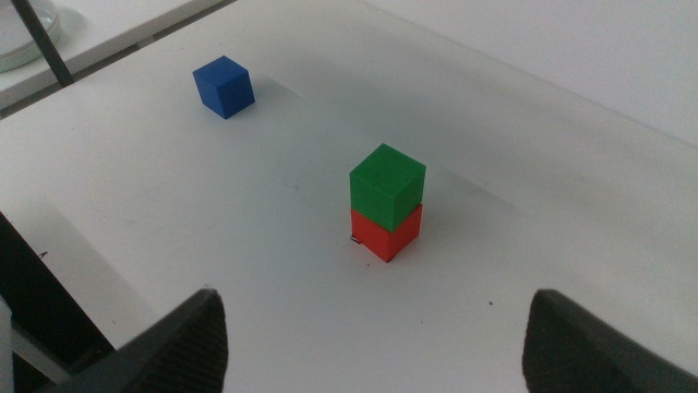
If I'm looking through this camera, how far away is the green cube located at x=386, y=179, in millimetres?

Maybe 428 millimetres.

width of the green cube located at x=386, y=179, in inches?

I'd put it at 2.6 inches.

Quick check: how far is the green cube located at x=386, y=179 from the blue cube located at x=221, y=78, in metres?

It's about 0.294 metres.

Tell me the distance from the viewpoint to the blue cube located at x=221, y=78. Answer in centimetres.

61.1 centimetres or so.

